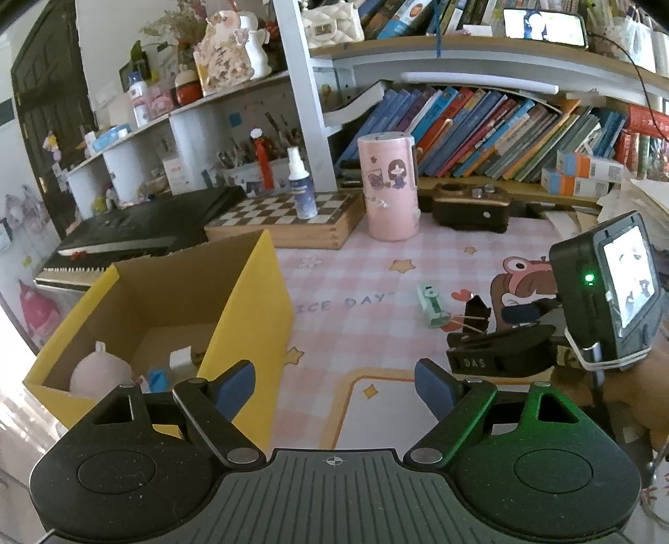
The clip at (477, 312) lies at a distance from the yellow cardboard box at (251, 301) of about 21.1 centimeters.
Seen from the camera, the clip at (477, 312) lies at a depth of 28.4 centimeters.
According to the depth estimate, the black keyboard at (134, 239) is 64.5 centimeters from the camera.
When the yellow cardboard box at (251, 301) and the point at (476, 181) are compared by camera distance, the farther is the point at (476, 181).
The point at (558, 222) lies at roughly 44.5 centimeters from the camera.
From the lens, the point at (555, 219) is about 45.6 centimeters away.
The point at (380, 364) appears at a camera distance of 29.8 centimeters.
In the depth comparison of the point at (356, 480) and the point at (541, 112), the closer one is the point at (356, 480).
